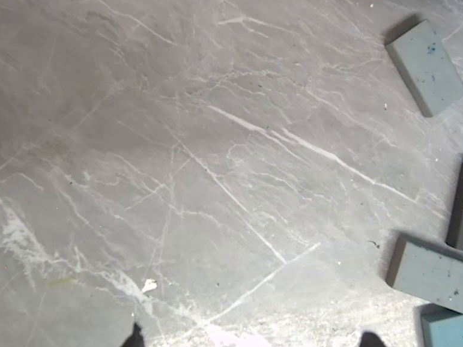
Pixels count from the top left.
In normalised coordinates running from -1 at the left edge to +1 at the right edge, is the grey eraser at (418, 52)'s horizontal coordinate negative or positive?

positive

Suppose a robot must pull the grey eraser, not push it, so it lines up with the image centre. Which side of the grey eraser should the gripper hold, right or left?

left

